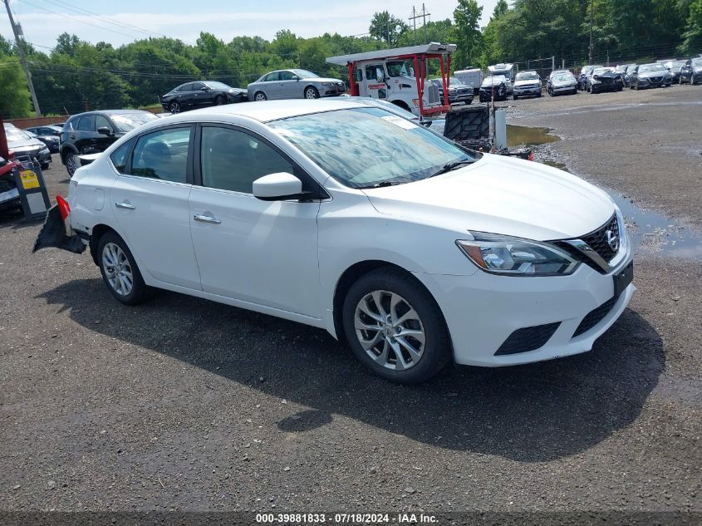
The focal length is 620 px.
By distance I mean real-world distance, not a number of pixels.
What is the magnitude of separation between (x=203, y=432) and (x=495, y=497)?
5.81 ft

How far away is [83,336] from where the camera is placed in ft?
17.7

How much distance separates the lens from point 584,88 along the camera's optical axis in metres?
41.9

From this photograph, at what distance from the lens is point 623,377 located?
3799 mm

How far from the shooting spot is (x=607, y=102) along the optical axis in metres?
28.5

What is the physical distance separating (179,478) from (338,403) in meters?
1.04

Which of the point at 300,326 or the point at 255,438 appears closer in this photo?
the point at 255,438

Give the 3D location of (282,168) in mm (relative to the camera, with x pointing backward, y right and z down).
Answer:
(-4340, -482, -662)

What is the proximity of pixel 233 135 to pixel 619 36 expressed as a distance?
75567 mm

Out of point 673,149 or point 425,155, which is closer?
point 425,155

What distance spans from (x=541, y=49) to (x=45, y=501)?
82.4 m

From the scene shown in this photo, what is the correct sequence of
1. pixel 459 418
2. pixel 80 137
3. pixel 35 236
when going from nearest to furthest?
1. pixel 459 418
2. pixel 35 236
3. pixel 80 137

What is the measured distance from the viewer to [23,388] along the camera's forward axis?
457 cm

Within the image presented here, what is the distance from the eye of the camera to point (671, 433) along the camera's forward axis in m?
3.23

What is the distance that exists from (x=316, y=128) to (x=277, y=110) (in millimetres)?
445

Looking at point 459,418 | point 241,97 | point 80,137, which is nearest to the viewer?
point 459,418

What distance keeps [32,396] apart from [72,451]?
0.98 m

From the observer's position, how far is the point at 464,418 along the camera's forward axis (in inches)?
141

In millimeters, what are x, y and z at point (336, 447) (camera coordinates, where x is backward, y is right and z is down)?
(-3436, -78, 1021)

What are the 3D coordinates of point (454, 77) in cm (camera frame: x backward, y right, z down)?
(-4378, 727, -1307)

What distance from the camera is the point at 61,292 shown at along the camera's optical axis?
21.9 ft

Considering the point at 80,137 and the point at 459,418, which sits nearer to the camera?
the point at 459,418

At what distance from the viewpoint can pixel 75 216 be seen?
608cm
